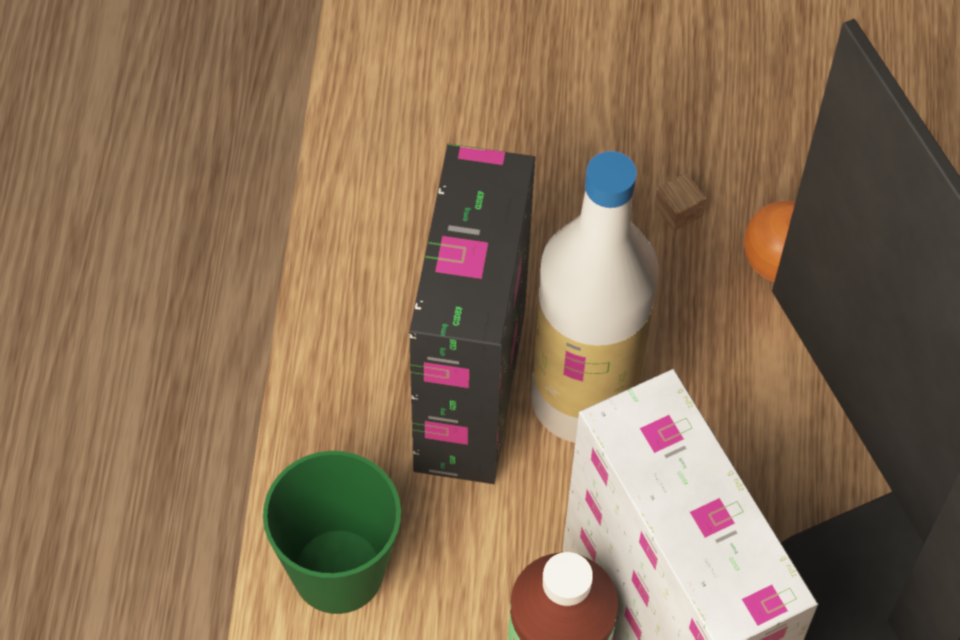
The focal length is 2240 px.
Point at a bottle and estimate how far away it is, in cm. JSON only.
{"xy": [563, 600], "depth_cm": 137.8}
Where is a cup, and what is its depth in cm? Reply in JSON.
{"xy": [333, 528], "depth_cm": 154.9}
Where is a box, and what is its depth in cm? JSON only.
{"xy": [470, 312], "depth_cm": 139.9}
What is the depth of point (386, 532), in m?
1.501
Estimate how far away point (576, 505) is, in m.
1.461
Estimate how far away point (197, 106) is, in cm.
262.3
